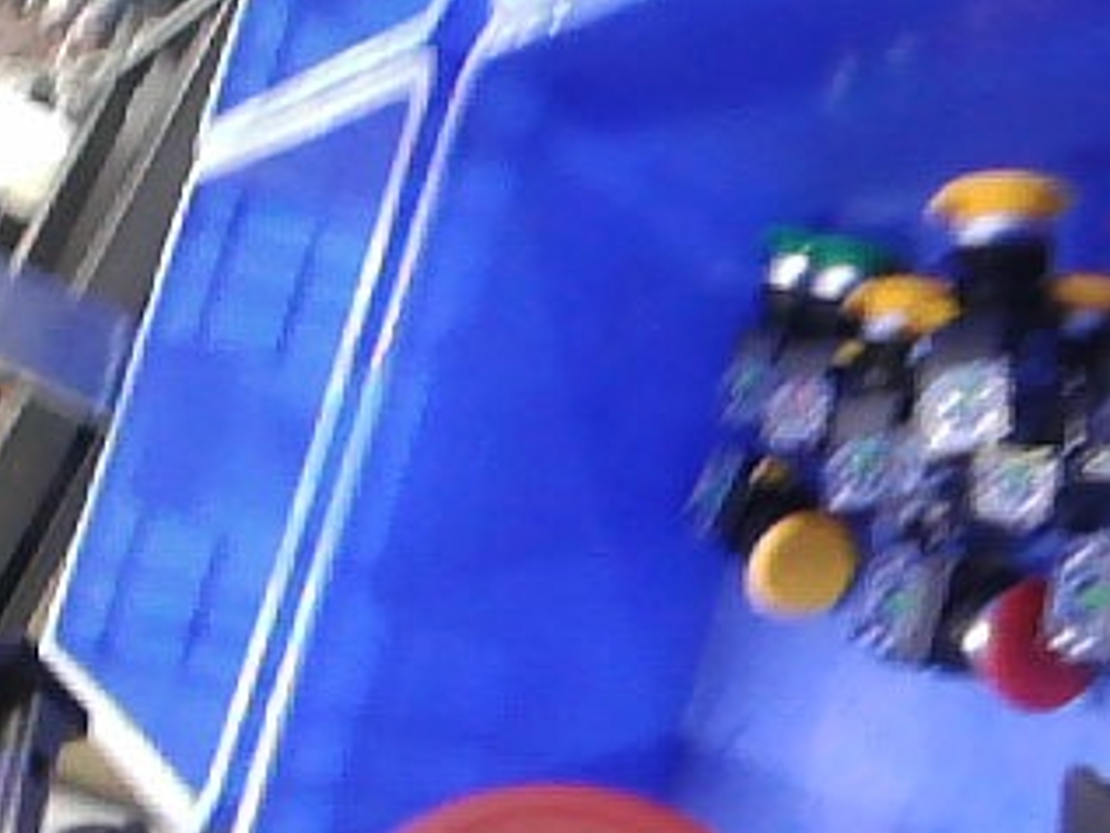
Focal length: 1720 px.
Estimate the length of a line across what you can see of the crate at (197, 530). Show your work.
Physical size ≈ 32.1 cm
Edges: (127, 768), (324, 96)
Size in the image = √((324 - 127)² + (768 - 96)²) = 700 px
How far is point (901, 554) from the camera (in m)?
0.545
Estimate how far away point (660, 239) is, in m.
0.649
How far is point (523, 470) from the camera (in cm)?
63.1
